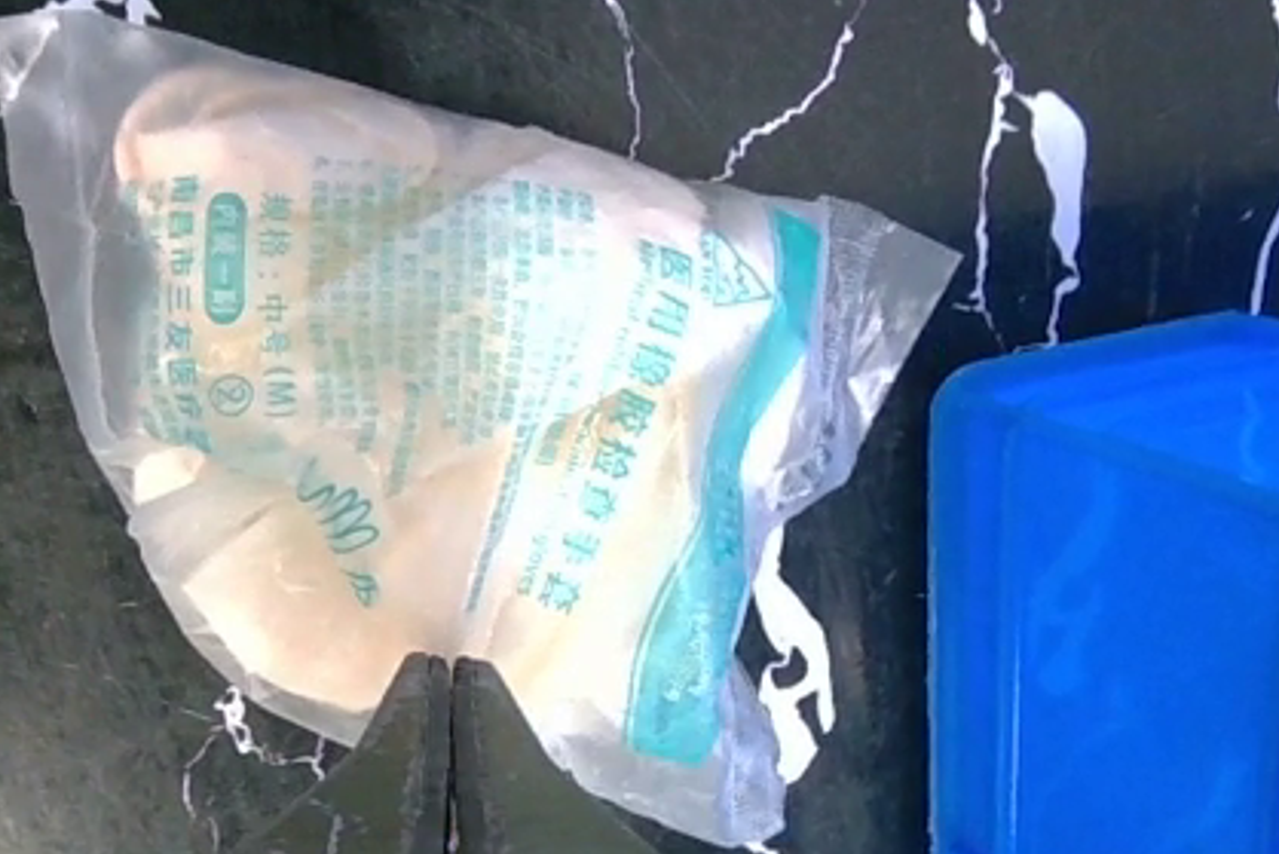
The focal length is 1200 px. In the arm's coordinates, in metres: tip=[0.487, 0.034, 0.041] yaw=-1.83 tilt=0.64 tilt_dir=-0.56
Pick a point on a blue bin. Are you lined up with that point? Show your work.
Blue bin: at (1185, 509)
Where the gripper would land if it went straight down: (412, 616)
Gap right in the picture ≈ 0.083 m
Gap up in the picture ≈ 0.024 m
Picture right, in the arm's axes = (cos(yaw), sin(yaw)) = (cos(-1.83), sin(-1.83)) = (-0.256, -0.967)
Picture up, in the arm's axes = (-sin(yaw), cos(yaw)) = (0.967, -0.256)
Move = gap right × picture right + gap up × picture up = 0.083 × (-0.256, -0.967) + 0.024 × (0.967, -0.256) = (0.002, -0.086) m
Target = tip + move = (0.487, 0.034) + (0.002, -0.086) = (0.489, -0.052) m
Distance to move = √(0.002² + (-0.086)²) = 0.086 m
Lined up (within 0.02 m)? 0.086 ≥ 0.02, so no
